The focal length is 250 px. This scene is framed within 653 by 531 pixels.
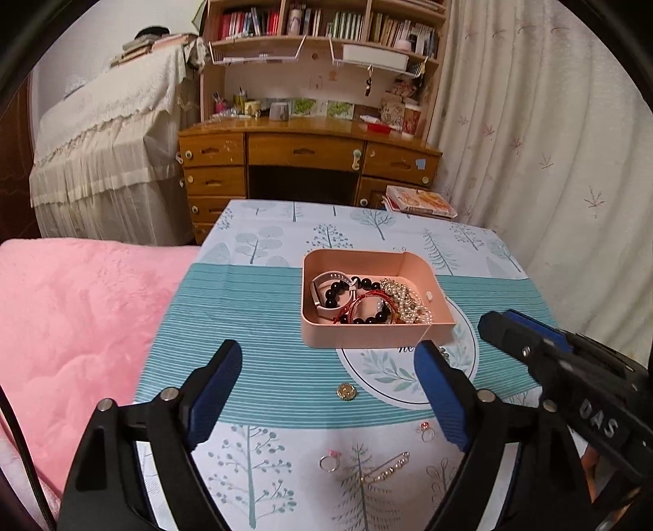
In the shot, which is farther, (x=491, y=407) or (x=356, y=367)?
(x=356, y=367)

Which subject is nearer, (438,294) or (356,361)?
(356,361)

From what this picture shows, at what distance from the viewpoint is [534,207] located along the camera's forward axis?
47.6cm

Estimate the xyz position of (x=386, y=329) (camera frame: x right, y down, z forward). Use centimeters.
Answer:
(6.5, 5.5, 25.7)

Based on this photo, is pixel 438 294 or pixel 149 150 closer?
pixel 438 294

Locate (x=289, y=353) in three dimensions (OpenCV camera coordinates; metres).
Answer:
(-0.039, 0.085, 0.270)

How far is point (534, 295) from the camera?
1.254ft

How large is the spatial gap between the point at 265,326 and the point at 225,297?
0.074 meters

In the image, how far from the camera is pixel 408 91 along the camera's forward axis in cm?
105.5

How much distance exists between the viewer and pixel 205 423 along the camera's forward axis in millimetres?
68

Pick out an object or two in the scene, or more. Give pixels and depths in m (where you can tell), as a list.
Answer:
- pink tray (378,335): 0.264 m
- beaded bracelets (359,302)

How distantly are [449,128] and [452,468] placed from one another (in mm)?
1184

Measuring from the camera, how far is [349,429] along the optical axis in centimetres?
21.1

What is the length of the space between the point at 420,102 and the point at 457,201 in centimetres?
68.1

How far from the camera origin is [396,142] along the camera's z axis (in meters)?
0.910

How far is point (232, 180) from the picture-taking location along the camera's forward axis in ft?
3.386

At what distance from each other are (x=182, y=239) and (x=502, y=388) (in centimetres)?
144.9

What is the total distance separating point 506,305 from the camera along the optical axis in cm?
35.7
